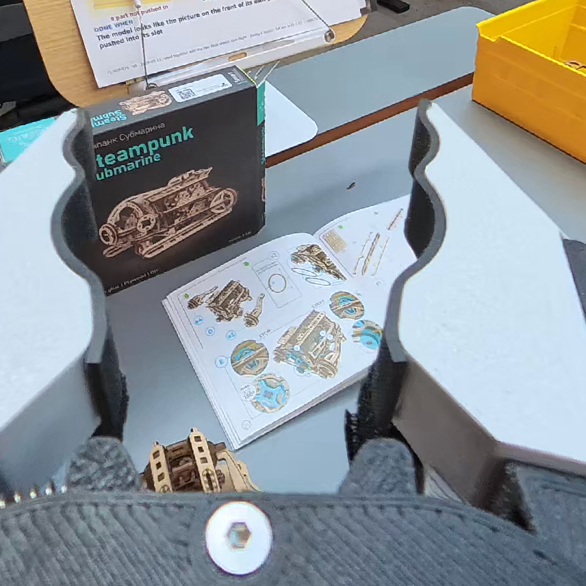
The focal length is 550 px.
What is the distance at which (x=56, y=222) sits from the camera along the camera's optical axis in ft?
0.297

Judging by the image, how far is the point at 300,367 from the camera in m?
0.444

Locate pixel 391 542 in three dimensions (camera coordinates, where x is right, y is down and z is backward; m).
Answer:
(0.008, 0.021, -0.058)

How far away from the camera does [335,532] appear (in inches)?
2.28

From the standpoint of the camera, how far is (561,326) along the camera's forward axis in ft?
0.264

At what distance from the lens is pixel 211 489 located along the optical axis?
325 mm

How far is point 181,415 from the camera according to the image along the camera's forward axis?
430 mm

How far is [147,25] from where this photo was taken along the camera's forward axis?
1.405 ft

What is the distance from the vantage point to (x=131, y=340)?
0.464 m

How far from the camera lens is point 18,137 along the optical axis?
35.1cm
